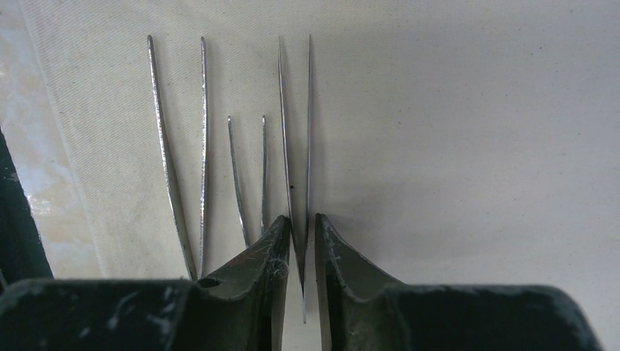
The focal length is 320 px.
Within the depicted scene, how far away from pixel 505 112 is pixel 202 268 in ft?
0.518

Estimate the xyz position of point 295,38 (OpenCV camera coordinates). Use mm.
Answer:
(-6, -55, 125)

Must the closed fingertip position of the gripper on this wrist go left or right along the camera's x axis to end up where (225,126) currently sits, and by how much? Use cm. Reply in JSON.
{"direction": "left", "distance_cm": 3.2}

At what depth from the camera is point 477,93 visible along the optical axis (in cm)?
13.8

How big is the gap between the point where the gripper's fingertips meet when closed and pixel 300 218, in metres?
0.002

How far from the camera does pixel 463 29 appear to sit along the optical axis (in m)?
0.129

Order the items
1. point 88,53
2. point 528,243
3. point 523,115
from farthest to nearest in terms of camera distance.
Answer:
point 528,243 → point 523,115 → point 88,53

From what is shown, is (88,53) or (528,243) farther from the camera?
(528,243)

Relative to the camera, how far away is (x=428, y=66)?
0.436 feet

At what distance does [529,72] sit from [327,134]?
3.67 inches

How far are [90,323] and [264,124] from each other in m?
0.108

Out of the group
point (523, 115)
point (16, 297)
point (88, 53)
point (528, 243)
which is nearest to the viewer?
point (16, 297)

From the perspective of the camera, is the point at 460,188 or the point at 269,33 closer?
the point at 269,33

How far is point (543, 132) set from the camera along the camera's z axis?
5.76 inches

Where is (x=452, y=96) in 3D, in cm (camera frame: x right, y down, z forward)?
(6.2, -3.6, 13.8)

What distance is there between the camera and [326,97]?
13.3cm

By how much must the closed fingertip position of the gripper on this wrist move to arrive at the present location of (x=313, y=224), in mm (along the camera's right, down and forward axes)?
(5, 2, 2)

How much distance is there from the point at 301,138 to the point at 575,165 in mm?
135

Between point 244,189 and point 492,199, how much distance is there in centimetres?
12.0

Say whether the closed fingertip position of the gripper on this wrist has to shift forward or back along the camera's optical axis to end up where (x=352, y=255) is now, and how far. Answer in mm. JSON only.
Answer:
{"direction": "back", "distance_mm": 53}

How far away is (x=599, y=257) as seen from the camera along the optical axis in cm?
17.2

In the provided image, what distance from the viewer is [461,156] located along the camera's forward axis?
0.147m

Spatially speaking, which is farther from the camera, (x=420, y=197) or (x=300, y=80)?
(x=420, y=197)

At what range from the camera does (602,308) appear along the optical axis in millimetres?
183

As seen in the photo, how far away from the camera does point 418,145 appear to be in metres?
0.143

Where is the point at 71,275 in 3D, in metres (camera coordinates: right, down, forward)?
(-0.115, 0.047, 0.150)

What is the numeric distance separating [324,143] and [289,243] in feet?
0.157
